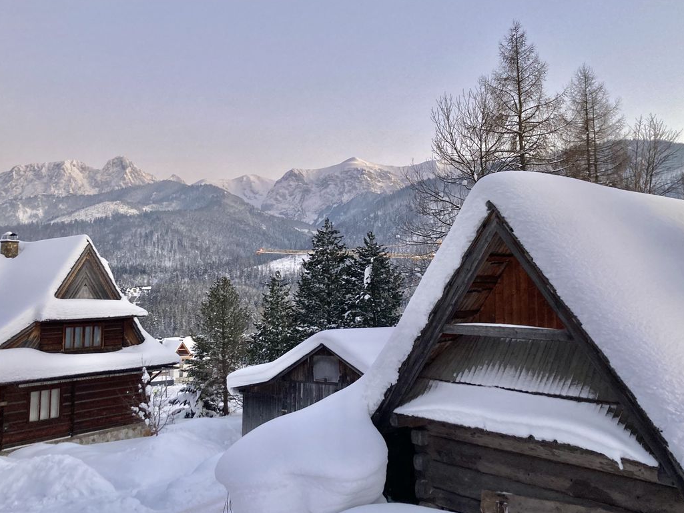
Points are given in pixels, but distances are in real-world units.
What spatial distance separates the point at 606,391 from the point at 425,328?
202 cm

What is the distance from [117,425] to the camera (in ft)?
79.6

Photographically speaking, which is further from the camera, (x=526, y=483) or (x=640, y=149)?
(x=640, y=149)

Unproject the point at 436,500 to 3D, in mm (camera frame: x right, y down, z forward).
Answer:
(1244, 3202, 6576)

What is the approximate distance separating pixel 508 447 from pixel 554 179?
10.6 ft

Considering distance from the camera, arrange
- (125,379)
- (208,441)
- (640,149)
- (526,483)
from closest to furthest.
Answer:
(526,483) < (208,441) < (125,379) < (640,149)

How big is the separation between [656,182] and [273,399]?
24.6 m

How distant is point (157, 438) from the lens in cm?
1914

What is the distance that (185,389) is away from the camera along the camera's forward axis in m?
33.6

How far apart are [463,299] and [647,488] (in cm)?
257

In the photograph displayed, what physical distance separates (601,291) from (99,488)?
50.5 feet

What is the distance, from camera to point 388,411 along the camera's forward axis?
652cm

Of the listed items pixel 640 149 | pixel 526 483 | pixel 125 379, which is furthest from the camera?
pixel 640 149

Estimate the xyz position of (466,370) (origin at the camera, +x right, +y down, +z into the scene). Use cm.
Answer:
(163, 149, 650)

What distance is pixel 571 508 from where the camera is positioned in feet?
17.6

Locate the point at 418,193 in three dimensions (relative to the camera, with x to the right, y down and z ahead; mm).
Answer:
(3088, -2552, 19787)

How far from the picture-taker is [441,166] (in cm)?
1966

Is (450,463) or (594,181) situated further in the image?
(594,181)

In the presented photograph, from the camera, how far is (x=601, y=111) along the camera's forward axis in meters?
27.1

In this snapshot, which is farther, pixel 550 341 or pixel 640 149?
pixel 640 149

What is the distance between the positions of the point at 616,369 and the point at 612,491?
1501 mm

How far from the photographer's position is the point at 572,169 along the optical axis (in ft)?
65.9

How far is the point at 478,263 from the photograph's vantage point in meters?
5.80
